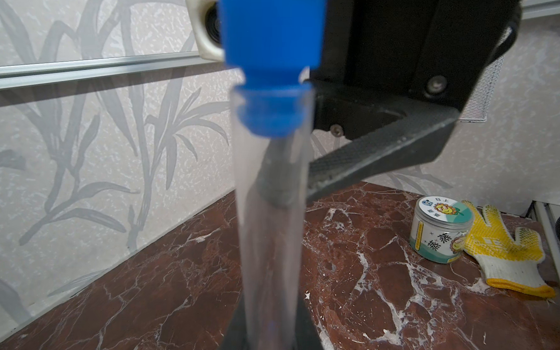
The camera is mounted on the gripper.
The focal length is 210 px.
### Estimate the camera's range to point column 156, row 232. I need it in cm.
57.8 cm

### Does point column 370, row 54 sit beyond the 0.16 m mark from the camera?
no

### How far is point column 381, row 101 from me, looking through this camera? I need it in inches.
3.7 in

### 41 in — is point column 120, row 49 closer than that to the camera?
yes

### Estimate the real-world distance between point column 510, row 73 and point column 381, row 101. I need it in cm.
60.5 cm

